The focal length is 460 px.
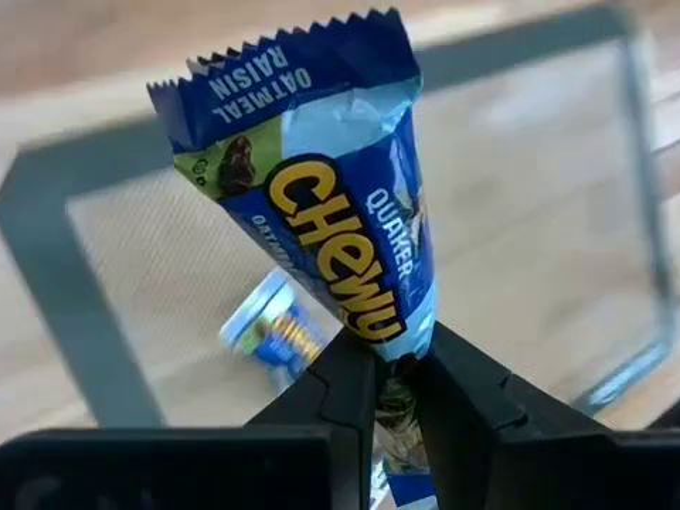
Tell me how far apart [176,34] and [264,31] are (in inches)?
1.66

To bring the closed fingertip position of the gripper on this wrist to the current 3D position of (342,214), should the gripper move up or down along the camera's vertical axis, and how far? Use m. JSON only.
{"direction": "up", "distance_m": 0.026}

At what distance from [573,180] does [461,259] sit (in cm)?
12.2

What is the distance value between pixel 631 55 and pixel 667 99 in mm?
62

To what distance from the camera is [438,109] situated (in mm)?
282

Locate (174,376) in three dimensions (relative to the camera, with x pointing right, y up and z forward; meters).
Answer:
(-0.081, -0.060, 0.229)

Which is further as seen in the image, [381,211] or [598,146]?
[598,146]

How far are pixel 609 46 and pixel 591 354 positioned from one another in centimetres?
24.6

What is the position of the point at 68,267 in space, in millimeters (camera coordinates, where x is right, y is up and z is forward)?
(-119, -5, 206)

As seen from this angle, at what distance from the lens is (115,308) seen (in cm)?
21.5

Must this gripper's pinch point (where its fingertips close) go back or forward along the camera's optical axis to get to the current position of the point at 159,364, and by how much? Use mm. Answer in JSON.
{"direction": "forward", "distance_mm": 117}

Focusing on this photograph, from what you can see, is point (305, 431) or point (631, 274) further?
point (631, 274)

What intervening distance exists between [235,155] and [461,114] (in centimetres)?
25.4

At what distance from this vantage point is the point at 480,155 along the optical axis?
29.9cm

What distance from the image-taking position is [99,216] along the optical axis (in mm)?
209

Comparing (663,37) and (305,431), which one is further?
(663,37)

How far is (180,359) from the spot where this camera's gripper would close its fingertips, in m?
0.156

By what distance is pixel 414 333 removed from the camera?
0.081 m

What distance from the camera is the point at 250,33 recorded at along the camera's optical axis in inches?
9.01

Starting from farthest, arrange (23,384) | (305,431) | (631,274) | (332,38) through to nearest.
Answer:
(631,274)
(23,384)
(332,38)
(305,431)

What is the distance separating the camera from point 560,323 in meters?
0.348

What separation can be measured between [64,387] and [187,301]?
64 mm

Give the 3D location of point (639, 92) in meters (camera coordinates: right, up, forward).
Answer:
(0.247, 0.134, 0.365)

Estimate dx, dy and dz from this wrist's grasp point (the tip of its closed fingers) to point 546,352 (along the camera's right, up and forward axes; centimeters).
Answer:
(14.3, -5.4, 23.5)

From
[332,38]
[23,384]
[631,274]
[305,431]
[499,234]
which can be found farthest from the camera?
[631,274]

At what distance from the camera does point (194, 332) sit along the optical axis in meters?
0.231

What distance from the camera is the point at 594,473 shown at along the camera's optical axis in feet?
0.135
